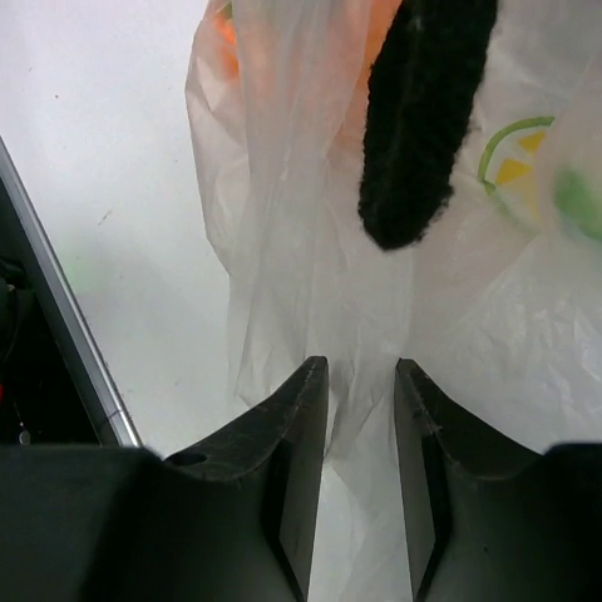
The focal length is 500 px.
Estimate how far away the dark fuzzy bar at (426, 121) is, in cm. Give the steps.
Real size ~ 3.7 cm
Edge pixels: (368, 108), (467, 131)
Size in the image = sqrt((467 - 368)**2 + (131 - 108)**2) = 102 px
Distance from the camera = focal length * real size / size in the image = 500 * 3.7 / 102 = 18.1 cm
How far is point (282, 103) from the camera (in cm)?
20.4
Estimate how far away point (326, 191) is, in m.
0.198
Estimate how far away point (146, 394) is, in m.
0.219
